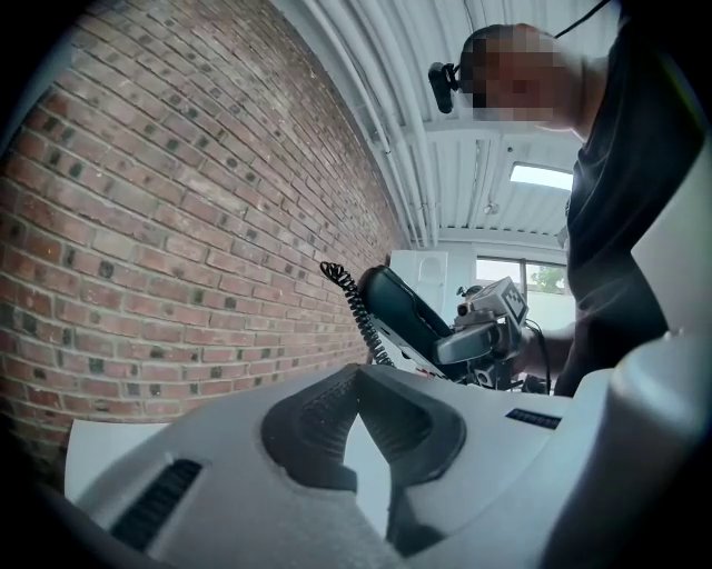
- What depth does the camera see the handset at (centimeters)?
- 15.3 centimetres
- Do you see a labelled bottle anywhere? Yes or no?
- no
